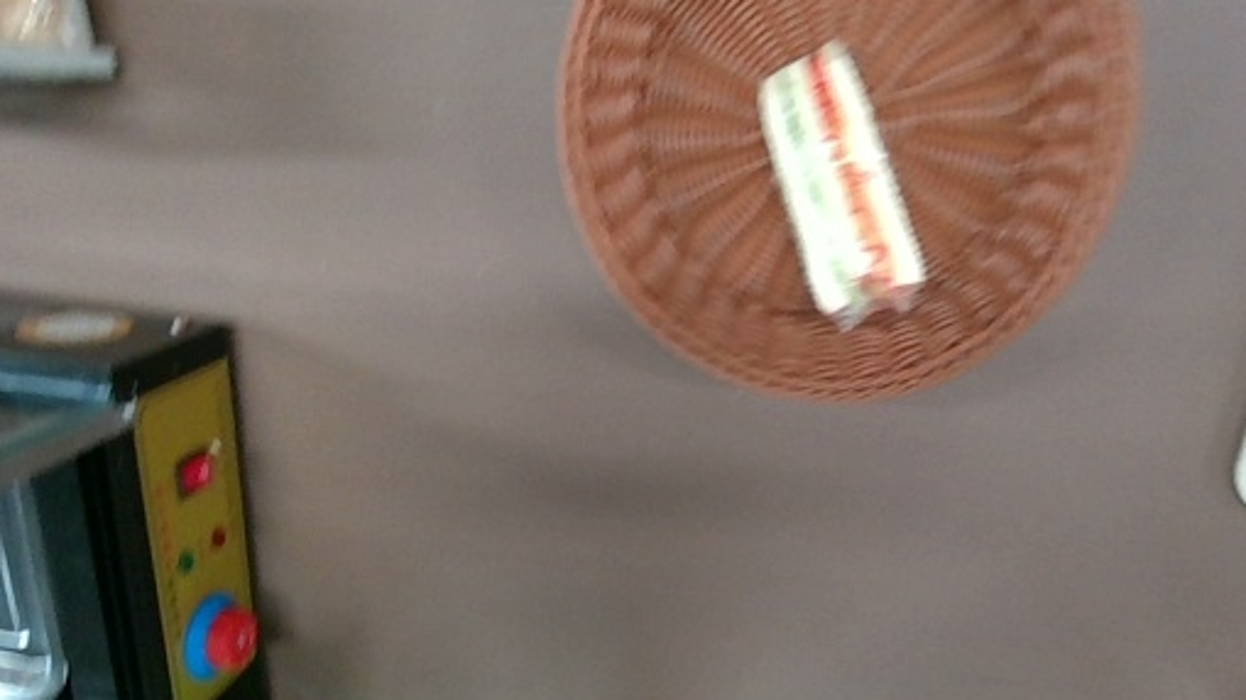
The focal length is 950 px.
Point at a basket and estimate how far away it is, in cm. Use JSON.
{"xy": [671, 248], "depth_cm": 55.9}
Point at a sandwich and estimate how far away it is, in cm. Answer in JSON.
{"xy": [845, 179], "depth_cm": 46.5}
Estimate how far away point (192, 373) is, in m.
0.590
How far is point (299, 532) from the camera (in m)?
0.680
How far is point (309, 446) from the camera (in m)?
0.652
